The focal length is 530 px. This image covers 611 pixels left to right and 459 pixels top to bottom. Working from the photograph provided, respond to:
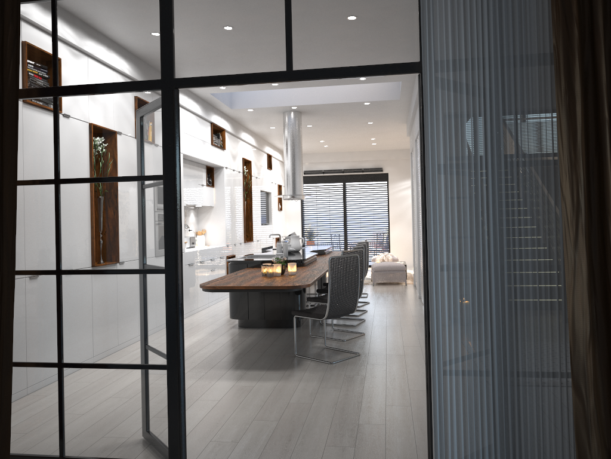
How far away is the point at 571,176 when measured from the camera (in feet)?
7.25

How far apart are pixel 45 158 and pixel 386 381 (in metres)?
3.11

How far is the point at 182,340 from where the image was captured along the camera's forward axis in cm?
287

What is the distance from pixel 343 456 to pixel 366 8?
2477 millimetres

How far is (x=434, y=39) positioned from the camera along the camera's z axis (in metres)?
2.45

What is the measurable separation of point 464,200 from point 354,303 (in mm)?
3081

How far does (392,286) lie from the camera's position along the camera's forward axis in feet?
35.3

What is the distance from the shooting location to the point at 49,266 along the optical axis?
118 inches

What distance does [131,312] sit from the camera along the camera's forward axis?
292 centimetres

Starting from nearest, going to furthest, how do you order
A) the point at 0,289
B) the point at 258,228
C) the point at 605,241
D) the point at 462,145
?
1. the point at 605,241
2. the point at 462,145
3. the point at 0,289
4. the point at 258,228

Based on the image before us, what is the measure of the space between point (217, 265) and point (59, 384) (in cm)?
617

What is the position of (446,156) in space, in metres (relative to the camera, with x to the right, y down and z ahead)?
(0.64, -0.27, 2.42)

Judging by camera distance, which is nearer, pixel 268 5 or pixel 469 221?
pixel 469 221

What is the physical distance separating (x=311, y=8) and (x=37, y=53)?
159 cm

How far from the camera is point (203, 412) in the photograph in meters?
3.81

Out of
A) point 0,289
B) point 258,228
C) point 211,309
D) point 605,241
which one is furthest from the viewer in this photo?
point 258,228

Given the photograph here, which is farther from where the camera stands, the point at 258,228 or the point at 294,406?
the point at 258,228

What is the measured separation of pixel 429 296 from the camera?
2443 millimetres

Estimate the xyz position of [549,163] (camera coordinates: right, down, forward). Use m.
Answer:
(1.09, -0.23, 2.36)

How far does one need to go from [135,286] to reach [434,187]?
1.69 metres

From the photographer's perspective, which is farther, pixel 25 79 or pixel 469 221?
pixel 25 79

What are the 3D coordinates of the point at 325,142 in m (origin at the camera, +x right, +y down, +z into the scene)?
(0.51, -1.85, 13.38)

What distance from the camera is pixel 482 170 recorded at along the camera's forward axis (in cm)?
239
